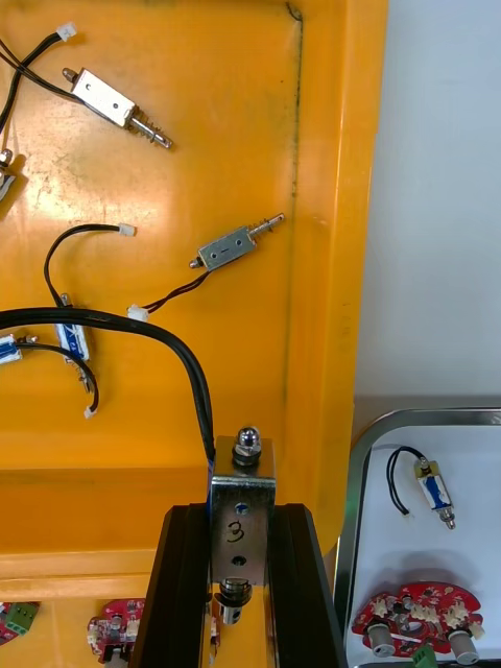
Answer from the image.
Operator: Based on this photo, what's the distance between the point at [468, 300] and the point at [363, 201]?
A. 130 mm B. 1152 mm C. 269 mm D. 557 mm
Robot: A.
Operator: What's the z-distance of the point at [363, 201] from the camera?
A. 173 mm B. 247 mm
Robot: A.
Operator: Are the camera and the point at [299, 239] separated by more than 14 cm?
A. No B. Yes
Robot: B.
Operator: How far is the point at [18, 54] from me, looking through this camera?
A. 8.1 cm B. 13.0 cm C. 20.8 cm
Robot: C.
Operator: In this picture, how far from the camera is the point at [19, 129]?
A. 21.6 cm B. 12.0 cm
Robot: A.
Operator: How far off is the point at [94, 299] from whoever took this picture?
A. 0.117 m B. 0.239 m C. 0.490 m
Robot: B.
